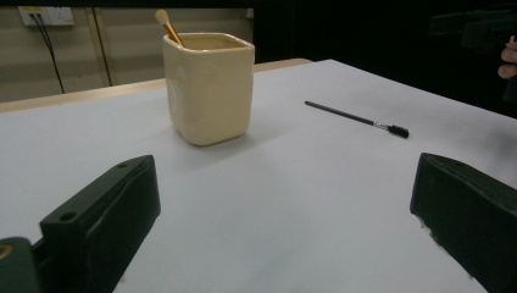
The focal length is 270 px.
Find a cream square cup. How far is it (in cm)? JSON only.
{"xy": [209, 66], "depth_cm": 25.4}
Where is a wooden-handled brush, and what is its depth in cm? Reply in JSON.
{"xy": [162, 17], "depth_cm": 27.8}
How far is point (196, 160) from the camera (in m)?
0.287
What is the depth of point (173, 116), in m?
0.317
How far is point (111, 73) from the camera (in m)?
1.348
